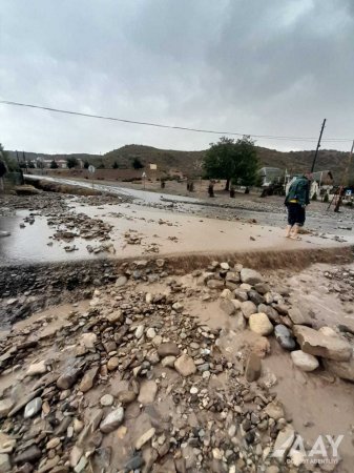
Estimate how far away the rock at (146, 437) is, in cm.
174.0
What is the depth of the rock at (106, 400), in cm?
200.0
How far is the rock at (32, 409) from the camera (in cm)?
193.8
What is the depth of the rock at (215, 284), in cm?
367.0
